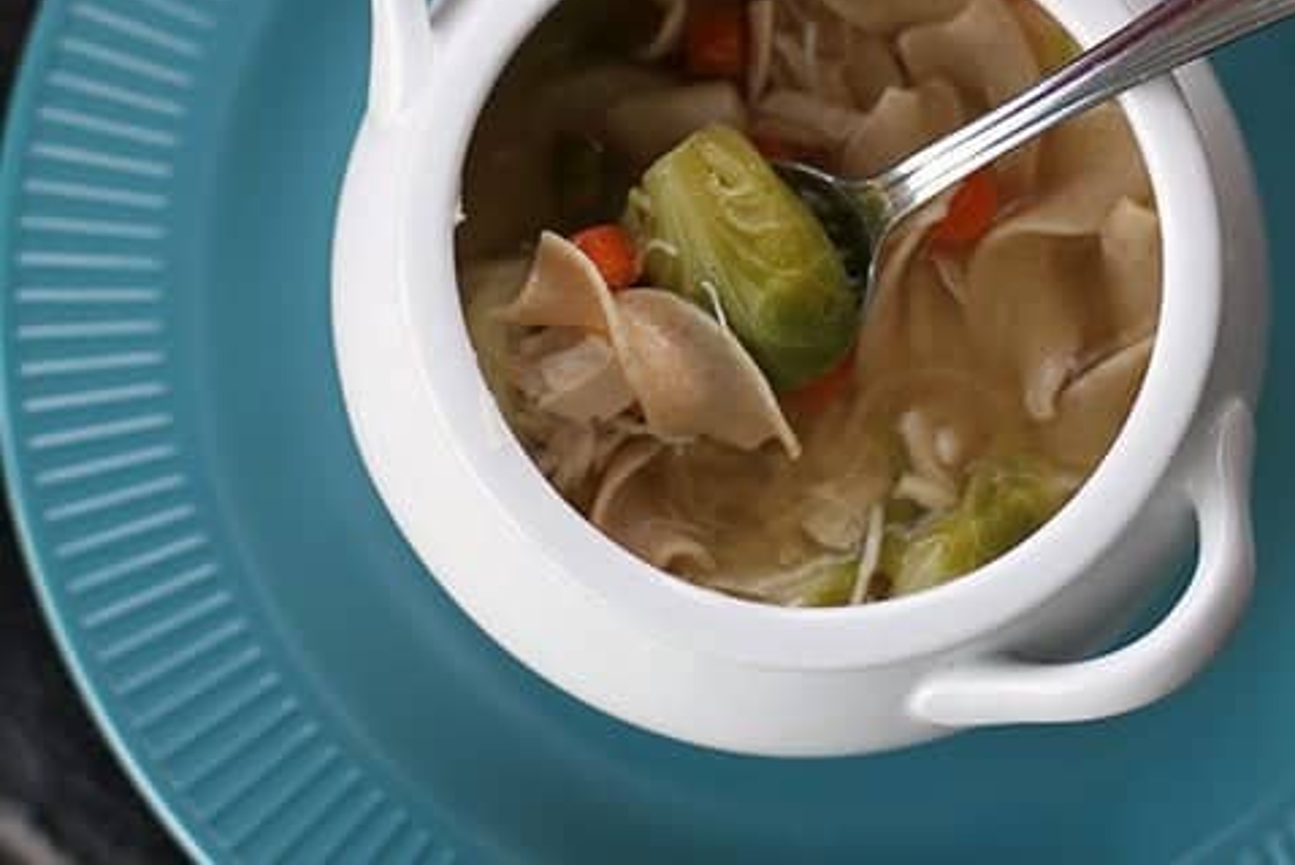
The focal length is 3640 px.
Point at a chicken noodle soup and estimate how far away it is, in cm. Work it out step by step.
Location: (759, 296)
Opposite edges: (543, 25), (1063, 503)
Span in the image = sqrt((1063 - 543)**2 + (503 - 25)**2) = 706 px
Real span ~ 10.7 cm
Depth = focal length * real span / span in the image = 3640 * 10.7 / 706 = 55.2 cm
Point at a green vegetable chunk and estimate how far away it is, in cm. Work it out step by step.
Location: (746, 253)
Opposite edges: (665, 155), (835, 361)
Span in the image = sqrt((835 - 665)**2 + (361 - 155)**2) = 267 px
Real span ~ 4.0 cm
Depth = focal length * real span / span in the image = 3640 * 4.0 / 267 = 54.5 cm
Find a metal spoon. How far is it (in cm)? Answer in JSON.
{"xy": [1212, 9], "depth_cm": 52.0}
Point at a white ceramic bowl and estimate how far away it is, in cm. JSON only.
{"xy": [675, 619], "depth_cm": 50.6}
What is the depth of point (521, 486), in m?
0.51
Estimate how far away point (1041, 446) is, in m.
0.56
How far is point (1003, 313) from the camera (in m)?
0.57
